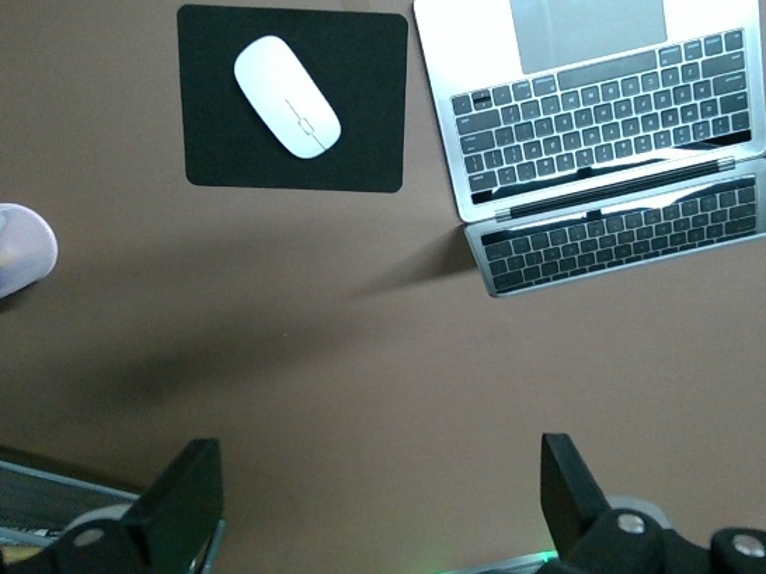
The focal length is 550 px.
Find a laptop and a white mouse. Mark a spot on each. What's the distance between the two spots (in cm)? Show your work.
Laptop: at (596, 79), depth ≈ 49.4 cm
White mouse: at (275, 82), depth ≈ 48.0 cm
Gap across the image ≈ 28.9 cm
Depth gap = 49.4 − 48.0 = 1.4 cm
Total distance = √(gap across the image² + depth gap²) = √(28.9² + 1.4²) = 28.9 cm
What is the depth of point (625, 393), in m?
0.58
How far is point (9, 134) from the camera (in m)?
0.51
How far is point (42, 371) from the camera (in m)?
0.57
